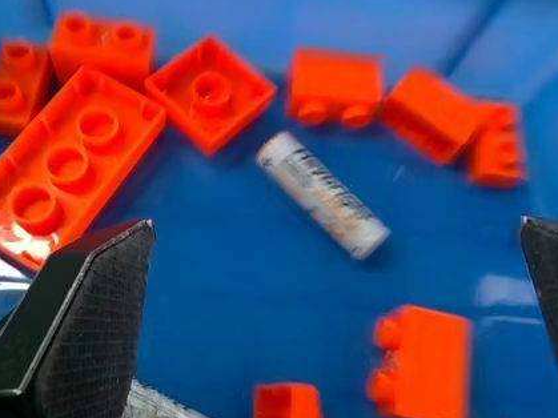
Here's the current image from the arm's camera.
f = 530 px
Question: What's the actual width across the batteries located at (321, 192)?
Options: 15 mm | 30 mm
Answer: 15 mm

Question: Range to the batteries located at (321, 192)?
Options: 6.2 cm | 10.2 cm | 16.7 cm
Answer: 16.7 cm

